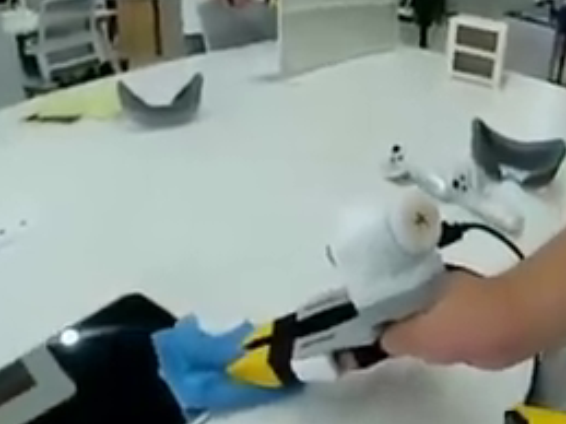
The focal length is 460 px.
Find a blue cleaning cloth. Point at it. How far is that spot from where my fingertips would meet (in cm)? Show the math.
Where the fingertips would meet: pixel (224, 391), depth ≈ 12.4 cm
Blue cleaning cloth: pixel (193, 355), depth ≈ 36.5 cm
Ahead = object depth - fingertip depth = 36.5 - 12.4 = 24.1 cm
Right of the fingertips ≈ -3.0 cm
Down from the fingertips ≈ 6.6 cm
Straight-line distance = sqrt(ahead^2 + right^2 + down^2) = sqrt(24.1^2 + (-3.0)^2 + 6.6^2) = 25.2 cm
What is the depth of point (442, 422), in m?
0.326
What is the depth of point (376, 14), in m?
1.458
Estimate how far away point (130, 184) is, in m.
0.685
